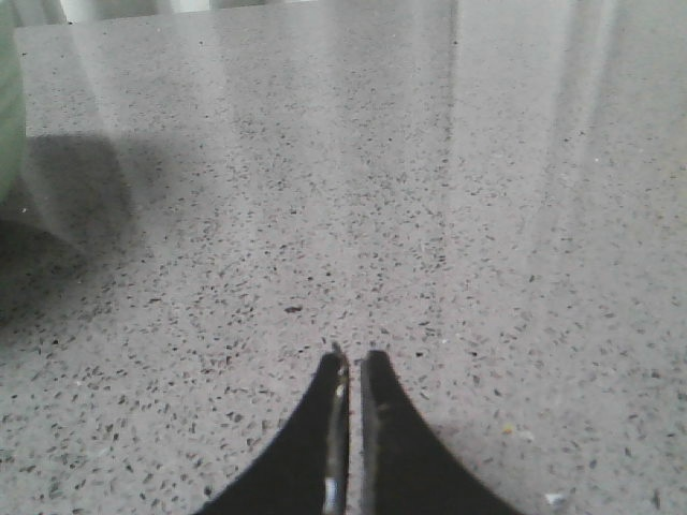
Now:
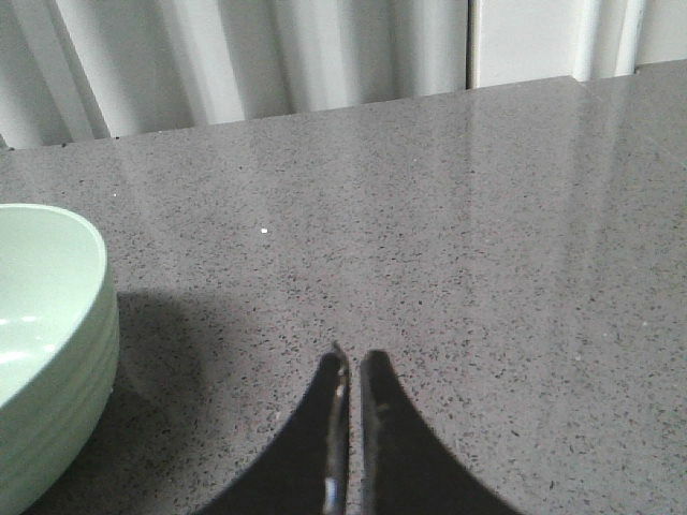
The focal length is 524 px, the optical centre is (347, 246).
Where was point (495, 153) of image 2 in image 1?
[480, 30]
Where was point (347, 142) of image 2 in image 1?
[320, 23]
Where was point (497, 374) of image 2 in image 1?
[471, 192]
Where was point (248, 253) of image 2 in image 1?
[200, 104]
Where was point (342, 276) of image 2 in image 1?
[304, 120]
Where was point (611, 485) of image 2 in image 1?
[599, 277]
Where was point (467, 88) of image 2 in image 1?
out of view
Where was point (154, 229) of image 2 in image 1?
[97, 87]
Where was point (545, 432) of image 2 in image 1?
[524, 236]
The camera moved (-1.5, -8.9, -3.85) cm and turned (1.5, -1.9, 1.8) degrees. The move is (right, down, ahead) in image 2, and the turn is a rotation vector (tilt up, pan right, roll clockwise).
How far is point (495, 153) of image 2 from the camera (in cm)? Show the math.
In image 1: (480, 30)
Lens distortion: small
Corrected for the turn = (480, 30) rotated by (-1.5, 1.9, -1.8) degrees = (490, 40)
Shift in y = 40 - 153 = -113 px
Pixels from centre = 40 - 246 = -206 px
Depth = (focal length × move down - pixels from centre × move ahead) / shift = (524 × (-8.9) - (-206) × (-3.85)) / (-113) = (-4663.6 - 793.1) / (-113) = -5456.7 / (-113) = 48.3 cm
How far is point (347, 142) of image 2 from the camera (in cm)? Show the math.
In image 1: (320, 23)
Lens distortion: small
Corrected for the turn = (320, 23) rotated by (-1.5, 1.9, -1.8) degrees = (331, 40)
Shift in y = 40 - 142 = -102 px
Pixels from centre = 40 - 246 = -206 px
Depth = (focal length × move down - pixels from centre × move ahead) / shift = (524 × (-8.9) - (-206) × (-3.85)) / (-102) = (-4663.6 - 793.1) / (-102) = -5456.7 / (-102) = 53.5 cm
